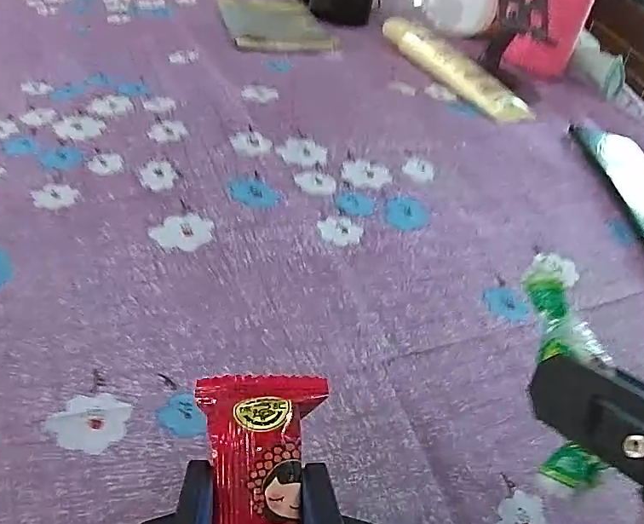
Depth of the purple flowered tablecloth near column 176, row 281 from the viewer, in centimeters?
19.6 cm

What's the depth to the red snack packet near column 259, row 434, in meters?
0.112 m

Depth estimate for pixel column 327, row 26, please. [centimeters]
44.0 cm

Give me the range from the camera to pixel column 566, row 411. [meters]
0.119 m

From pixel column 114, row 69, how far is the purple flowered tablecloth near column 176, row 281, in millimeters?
199 mm

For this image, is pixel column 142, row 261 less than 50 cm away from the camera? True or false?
True

